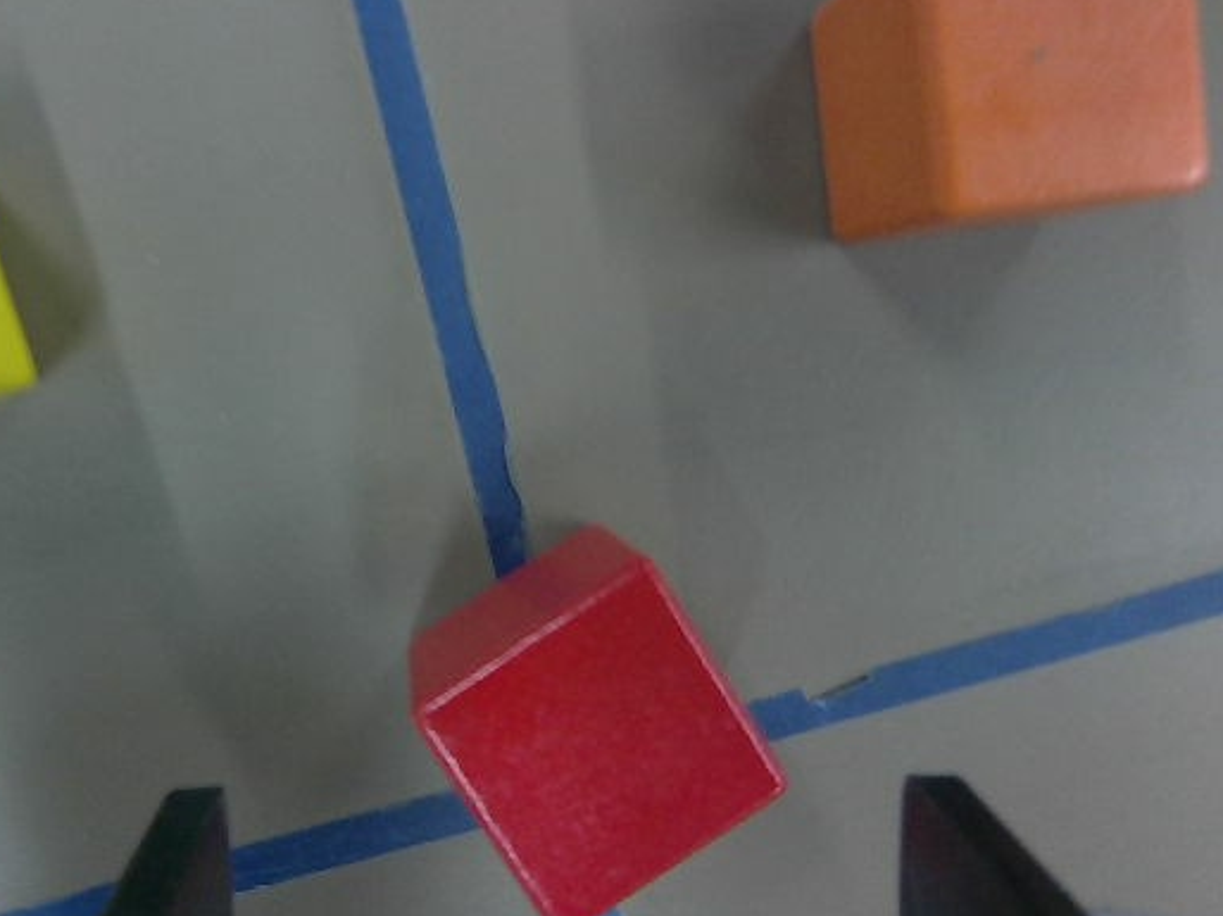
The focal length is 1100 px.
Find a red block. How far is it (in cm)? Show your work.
Location: (598, 745)
Edge pixels: (497, 586), (675, 864)
Size in the image = sqrt((675 - 497)^2 + (864 - 586)^2) = 330 px
True size ≈ 6.7 cm
Depth = focal length * true size / size in the image = 1100 * 6.7 / 330 = 22.3 cm
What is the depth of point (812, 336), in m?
0.260
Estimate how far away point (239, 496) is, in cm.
24.9
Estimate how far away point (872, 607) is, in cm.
26.5
